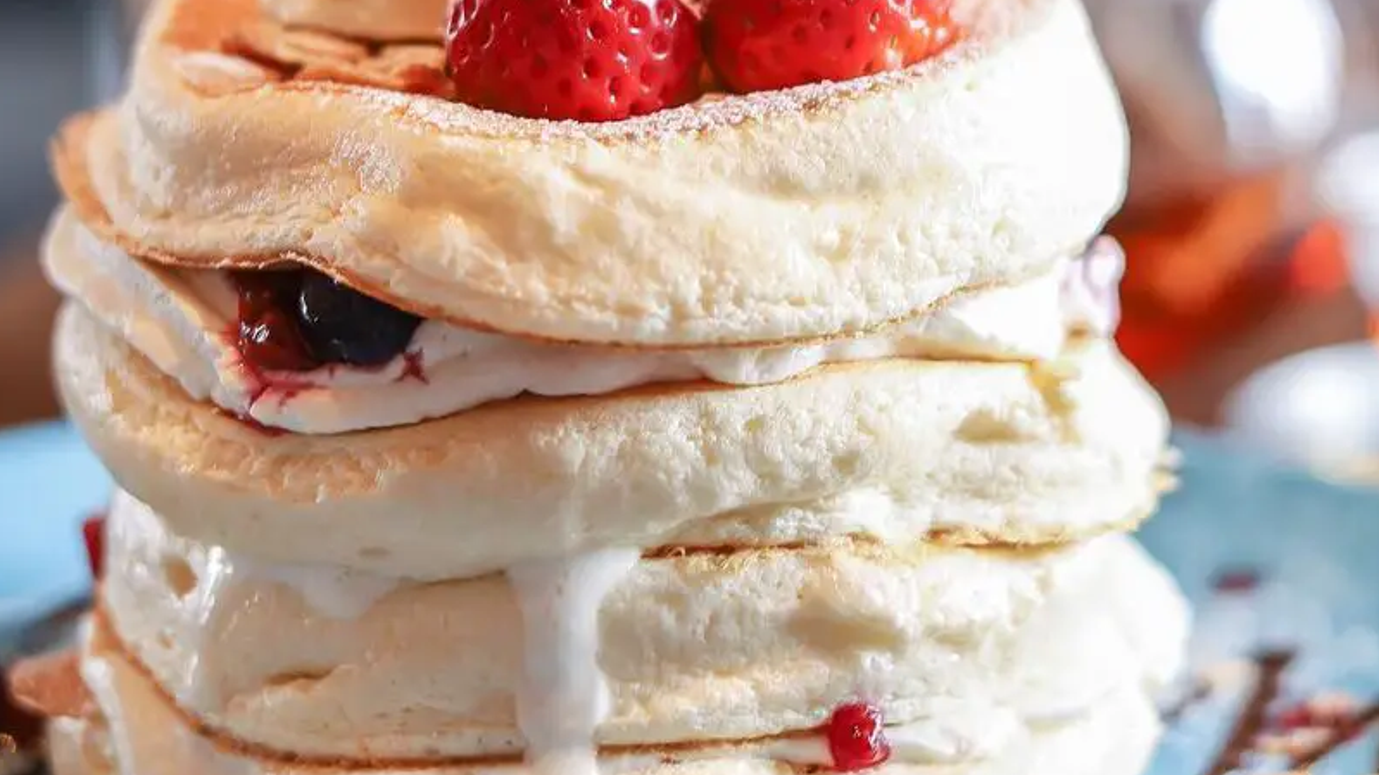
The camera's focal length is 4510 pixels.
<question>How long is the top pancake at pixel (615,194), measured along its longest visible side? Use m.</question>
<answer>0.110 m</answer>
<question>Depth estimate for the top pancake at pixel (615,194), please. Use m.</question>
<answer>0.452 m</answer>
